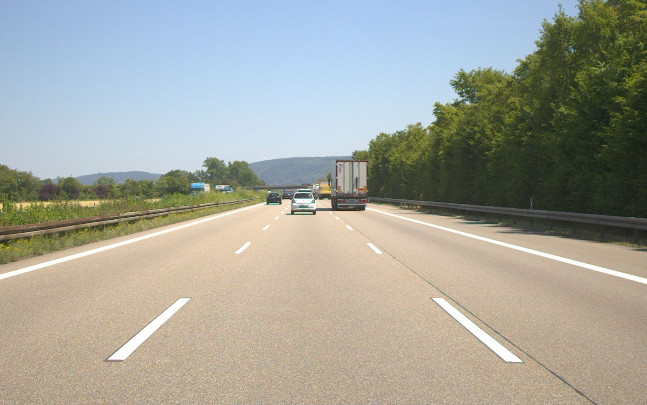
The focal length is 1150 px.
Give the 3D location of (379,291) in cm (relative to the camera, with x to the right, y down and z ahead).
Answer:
(88, 140, 1750)

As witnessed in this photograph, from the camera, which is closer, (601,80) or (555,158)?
(601,80)

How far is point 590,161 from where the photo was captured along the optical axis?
45224mm

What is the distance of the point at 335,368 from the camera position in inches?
389

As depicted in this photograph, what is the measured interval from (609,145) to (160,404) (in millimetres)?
37597

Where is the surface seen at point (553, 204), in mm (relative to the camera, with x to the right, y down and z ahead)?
(10812, 266, 53682)

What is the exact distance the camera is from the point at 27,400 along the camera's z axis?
8.38m

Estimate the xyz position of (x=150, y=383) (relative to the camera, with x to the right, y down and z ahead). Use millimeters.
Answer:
(-1338, 1437, 9024)

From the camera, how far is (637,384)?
29.9 ft

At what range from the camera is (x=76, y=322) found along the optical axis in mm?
13201

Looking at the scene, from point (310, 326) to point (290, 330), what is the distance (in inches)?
13.3

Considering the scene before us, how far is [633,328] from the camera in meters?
12.8

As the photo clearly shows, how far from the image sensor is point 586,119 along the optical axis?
4552cm

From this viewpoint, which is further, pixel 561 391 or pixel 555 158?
pixel 555 158

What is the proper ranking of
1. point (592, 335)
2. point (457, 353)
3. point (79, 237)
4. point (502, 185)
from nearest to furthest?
point (457, 353), point (592, 335), point (79, 237), point (502, 185)

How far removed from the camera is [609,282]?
19339 mm

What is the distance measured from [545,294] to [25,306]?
7410 millimetres

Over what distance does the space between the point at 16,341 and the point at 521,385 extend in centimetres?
528

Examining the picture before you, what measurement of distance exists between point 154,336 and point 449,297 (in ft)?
19.1

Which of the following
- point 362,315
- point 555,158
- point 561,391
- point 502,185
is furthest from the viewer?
point 502,185

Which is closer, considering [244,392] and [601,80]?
[244,392]

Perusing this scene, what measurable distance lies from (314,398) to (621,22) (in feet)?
136

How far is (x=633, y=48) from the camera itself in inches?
1722
